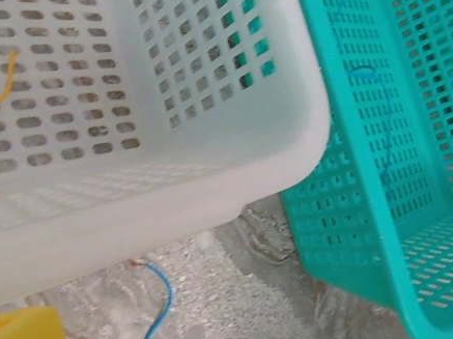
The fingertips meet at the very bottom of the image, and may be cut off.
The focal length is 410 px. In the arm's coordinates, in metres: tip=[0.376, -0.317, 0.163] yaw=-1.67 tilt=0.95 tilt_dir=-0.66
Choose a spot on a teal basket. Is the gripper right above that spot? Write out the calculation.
Teal basket: pixel (437, 207)
Spot straight below the gripper: (95, 318)
Error right in the image ≈ 0.299 m
Error up in the image ≈ 0.095 m
Image right, in the arm's axes = (cos(yaw), sin(yaw)) = (cos(-1.67), sin(-1.67)) = (-0.099, -0.995)
Image up, in the arm's axes = (-sin(yaw), cos(yaw)) = (0.995, -0.099)
Move = error right × image right + error up × image up = 0.299 × (-0.099, -0.995) + 0.095 × (0.995, -0.099) = (0.065, -0.307) m
Goal = tip + move = (0.376, -0.317) + (0.065, -0.307) = (0.441, -0.624) m
Distance to move = √(0.065² + (-0.307)²) = 0.314 m
Lined up (within 0.02 m)? 0.314 ≥ 0.02, so no
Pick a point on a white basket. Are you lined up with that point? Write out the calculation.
White basket: pixel (166, 104)
Spot straight below the gripper: (95, 318)
Error right in the image ≈ 0.020 m
Error up in the image ≈ 0.115 m
Image right, in the arm's axes = (cos(yaw), sin(yaw)) = (cos(-1.67), sin(-1.67)) = (-0.099, -0.995)
Image up, in the arm's axes = (-sin(yaw), cos(yaw)) = (0.995, -0.099)
Move = error right × image right + error up × image up = 0.020 × (-0.099, -0.995) + 0.115 × (0.995, -0.099) = (0.112, -0.031) m
Goal = tip + move = (0.376, -0.317) + (0.112, -0.031) = (0.488, -0.348) m
Distance to move = √(0.112² + (-0.031)²) = 0.116 m
Lined up (within 0.02 m)? 0.116 ≥ 0.02, so no
